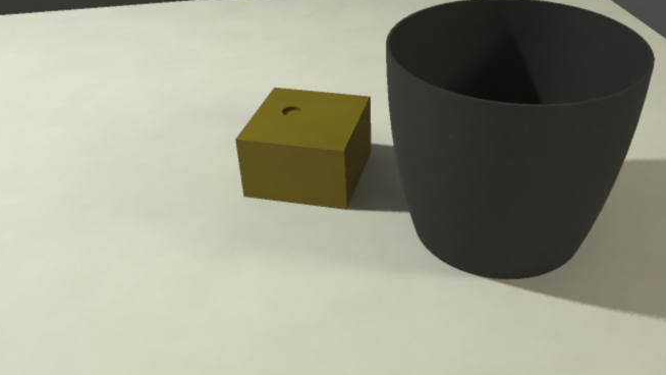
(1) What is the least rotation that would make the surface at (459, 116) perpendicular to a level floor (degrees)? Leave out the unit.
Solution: 1
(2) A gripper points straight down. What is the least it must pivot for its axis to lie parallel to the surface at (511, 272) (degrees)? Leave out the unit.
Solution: 16
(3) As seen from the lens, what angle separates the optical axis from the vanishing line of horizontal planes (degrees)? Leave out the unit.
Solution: 36
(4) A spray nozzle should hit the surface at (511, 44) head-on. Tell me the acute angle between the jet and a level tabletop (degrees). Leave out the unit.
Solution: 3
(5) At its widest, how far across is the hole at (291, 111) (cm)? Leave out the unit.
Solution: 2
